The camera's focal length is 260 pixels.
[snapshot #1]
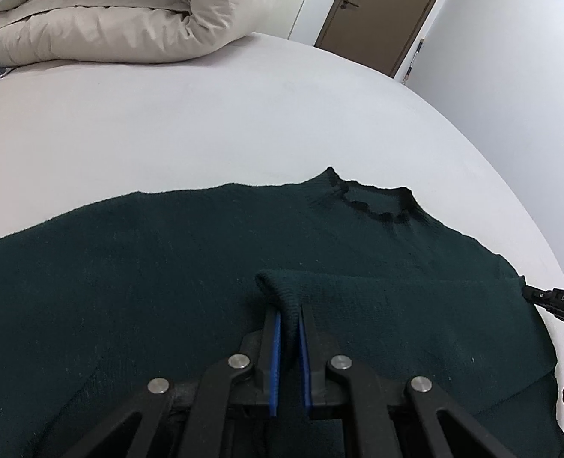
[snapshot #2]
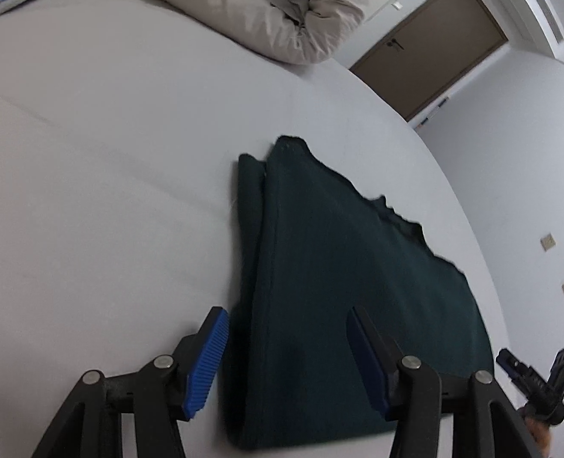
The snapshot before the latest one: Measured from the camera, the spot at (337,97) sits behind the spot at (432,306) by 30.7 cm.
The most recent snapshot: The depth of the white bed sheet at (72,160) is 13.3 cm.
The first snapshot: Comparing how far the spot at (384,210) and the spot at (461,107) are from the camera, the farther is the spot at (461,107).
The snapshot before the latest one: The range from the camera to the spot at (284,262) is 16.8 cm.
